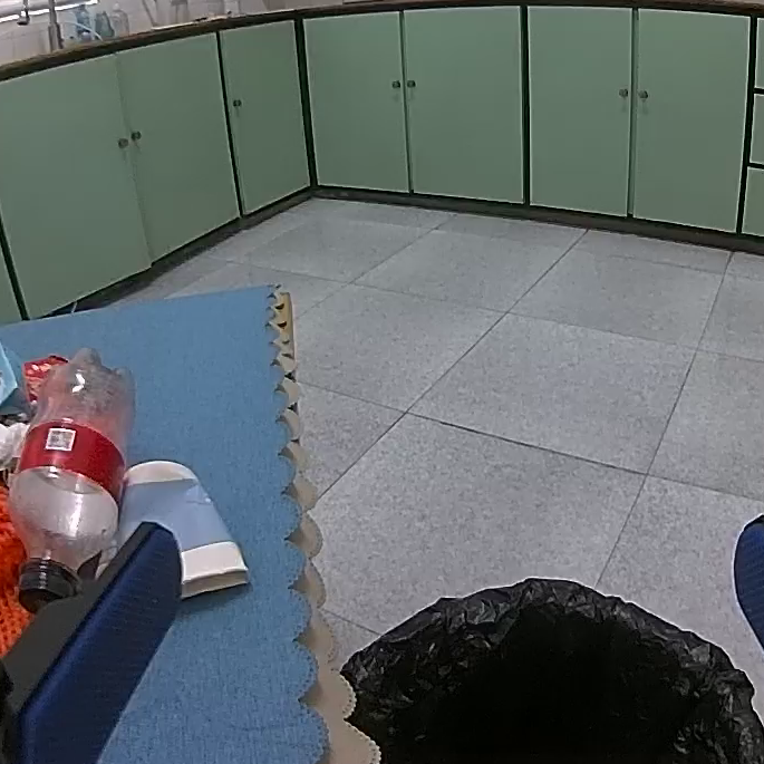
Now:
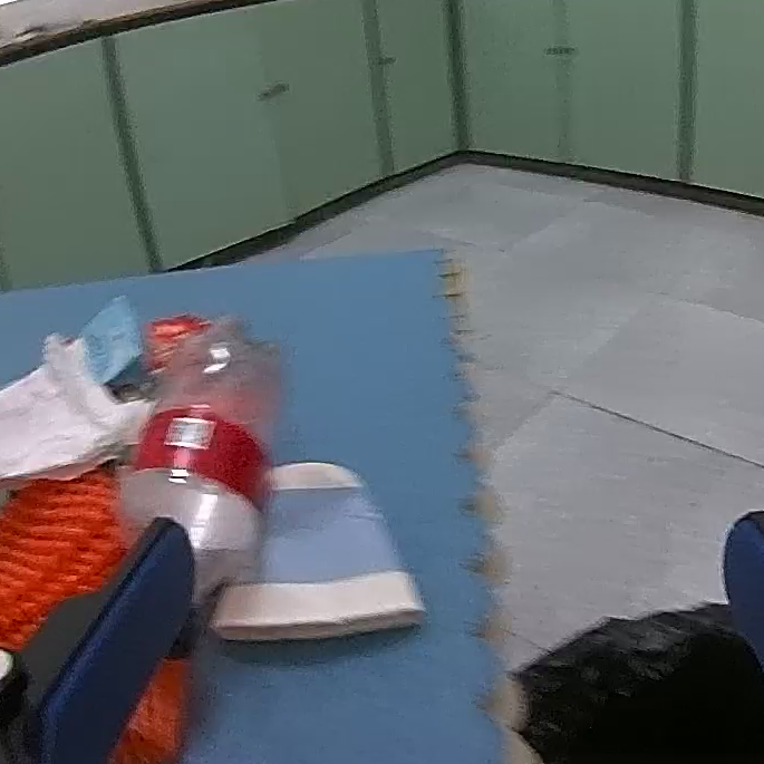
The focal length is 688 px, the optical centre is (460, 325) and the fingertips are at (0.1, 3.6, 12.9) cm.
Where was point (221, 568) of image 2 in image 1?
[92, 548]
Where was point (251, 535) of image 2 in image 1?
[112, 520]
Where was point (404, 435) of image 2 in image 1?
[236, 439]
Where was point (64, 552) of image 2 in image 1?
out of view
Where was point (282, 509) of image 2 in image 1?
[135, 499]
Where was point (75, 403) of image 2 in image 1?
out of view
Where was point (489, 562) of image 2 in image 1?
[302, 534]
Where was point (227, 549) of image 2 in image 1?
[95, 533]
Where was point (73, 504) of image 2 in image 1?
out of view
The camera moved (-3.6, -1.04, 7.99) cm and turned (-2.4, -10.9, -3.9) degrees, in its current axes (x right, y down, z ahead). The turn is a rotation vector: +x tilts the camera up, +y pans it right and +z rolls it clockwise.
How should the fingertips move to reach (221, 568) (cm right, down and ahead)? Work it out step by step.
Match in image 1: (92, 548)
Lens distortion: too large to triangulate
Estimated depth ≈ 24.5 cm
Right of the camera ≈ -9.3 cm
Down from the camera ≈ 9.5 cm
Offset = (right, down, depth) − fingertips = (-9.3, 9.5, 24.5) − (0.1, 3.6, 12.9) = (-9.4, 5.9, 11.6) cm
Between the fingers? no
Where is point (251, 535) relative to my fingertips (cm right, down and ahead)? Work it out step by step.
Match in image 1: (112, 520)
Lens distortion: too large to triangulate
Estimated depth ≈ 25.7 cm
Right of the camera ≈ -8.3 cm
Down from the camera ≈ 8.4 cm
Offset = (right, down, depth) − fingertips = (-8.3, 8.4, 25.7) − (0.1, 3.6, 12.9) = (-8.4, 4.8, 12.8) cm
Between the fingers? no
